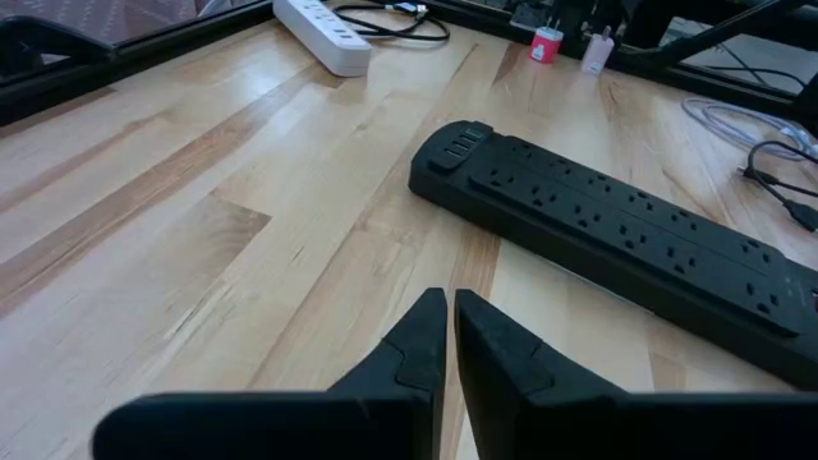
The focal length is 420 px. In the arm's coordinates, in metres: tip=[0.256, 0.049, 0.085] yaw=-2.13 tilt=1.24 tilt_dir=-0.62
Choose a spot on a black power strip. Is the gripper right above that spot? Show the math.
Black power strip: at (713, 280)
Where the gripper would land: (393, 458)
Gap right in the picture ~ 0.188 m
Gap up in the picture ~ 0.103 m
Picture right, in the arm's axes = (cos(yaw), sin(yaw)) = (cos(-2.13), sin(-2.13)) = (-0.531, -0.848)
Picture up, in the arm's axes = (-sin(yaw), cos(yaw)) = (0.848, -0.531)
Move = gap right * picture right + gap up * picture up = 0.188 * (-0.531, -0.848) + 0.103 * (0.848, -0.531) = (-0.012, -0.214) m
Goal = tip + move = (0.256, 0.049) + (-0.012, -0.214) = (0.244, -0.165) m
Distance to move = sqrt((-0.012)**2 + (-0.214)**2) = 0.214 m
Lined up (within 0.02 m)? 0.214 >= 0.02, so no
